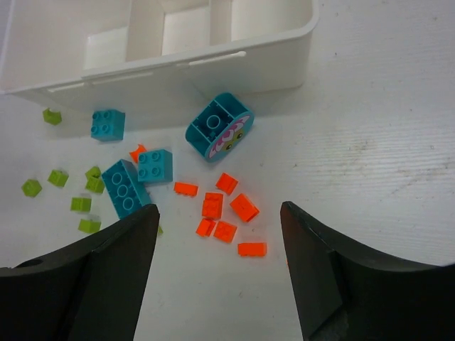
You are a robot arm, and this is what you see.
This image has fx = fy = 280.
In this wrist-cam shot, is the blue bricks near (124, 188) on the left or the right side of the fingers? left
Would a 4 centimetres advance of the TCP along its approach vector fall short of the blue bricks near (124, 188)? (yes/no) Yes
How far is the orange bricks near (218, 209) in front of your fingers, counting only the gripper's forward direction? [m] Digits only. 0.066
